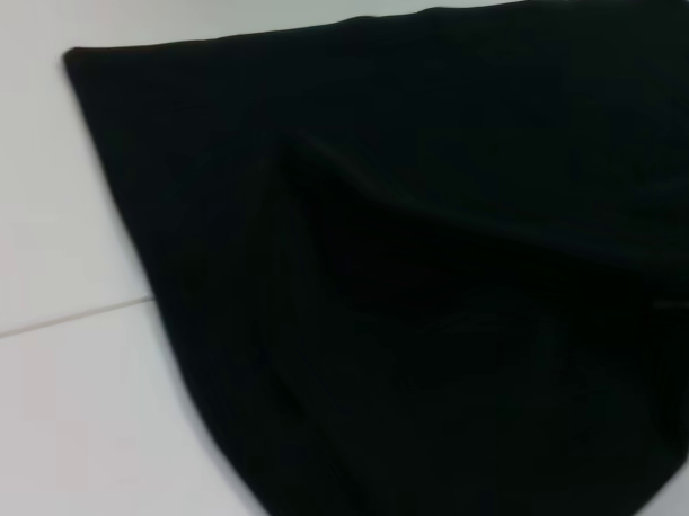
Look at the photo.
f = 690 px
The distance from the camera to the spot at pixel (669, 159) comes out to 41.2 cm.
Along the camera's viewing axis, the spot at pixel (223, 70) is 43.4 cm out.
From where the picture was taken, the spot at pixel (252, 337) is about 28.1 cm away.
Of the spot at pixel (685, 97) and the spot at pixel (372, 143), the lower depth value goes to the spot at pixel (372, 143).
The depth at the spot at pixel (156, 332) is 28.7 cm.
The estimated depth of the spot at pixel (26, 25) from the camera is 47.7 cm.
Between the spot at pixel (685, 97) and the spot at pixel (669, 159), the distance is 8.1 cm.
